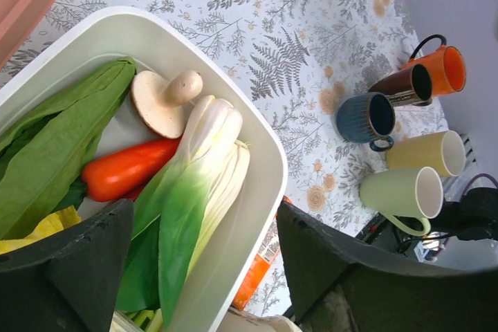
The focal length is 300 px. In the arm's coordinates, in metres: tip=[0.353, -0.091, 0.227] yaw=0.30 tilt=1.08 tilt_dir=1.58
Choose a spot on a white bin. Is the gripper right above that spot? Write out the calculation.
White bin: at (121, 30)
Spot straight below the gripper: (117, 207)
Error right in the picture ≈ -0.016 m
Error up in the picture ≈ 0.174 m
Picture right, in the arm's axes = (cos(yaw), sin(yaw)) = (cos(0.30), sin(0.30)) = (0.955, 0.296)
Picture up, in the arm's axes = (-sin(yaw), cos(yaw)) = (-0.296, 0.955)
Move = error right × picture right + error up × picture up = -0.016 × (0.955, 0.296) + 0.174 × (-0.296, 0.955) = (-0.067, 0.161) m
Target = tip + move = (0.353, -0.091) + (-0.067, 0.161) = (0.286, 0.070) m
Length of the move = √((-0.067)² + 0.161²) = 0.174 m
Lined up (within 0.02 m)? 0.174 ≥ 0.02, so no
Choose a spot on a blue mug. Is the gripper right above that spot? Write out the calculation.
Blue mug: at (366, 113)
Spot straight below the gripper: (117, 207)
Error right in the picture ≈ 0.367 m
Error up in the picture ≈ 0.147 m
Picture right, in the arm's axes = (cos(yaw), sin(yaw)) = (cos(0.30), sin(0.30)) = (0.955, 0.296)
Picture up, in the arm's axes = (-sin(yaw), cos(yaw)) = (-0.296, 0.955)
Move = error right × picture right + error up × picture up = 0.367 × (0.955, 0.296) + 0.147 × (-0.296, 0.955) = (0.307, 0.249) m
Target = tip + move = (0.353, -0.091) + (0.307, 0.249) = (0.660, 0.158) m
Length of the move = √(0.307² + 0.249²) = 0.395 m
Lined up (within 0.02 m)? 0.395 ≥ 0.02, so no
